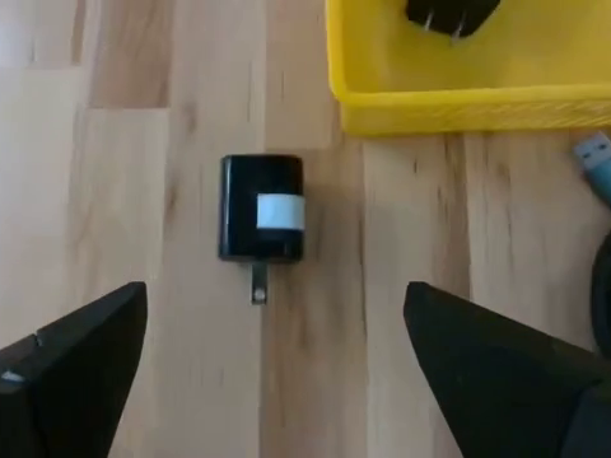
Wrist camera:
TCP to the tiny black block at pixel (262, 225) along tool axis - 5 centimeters.
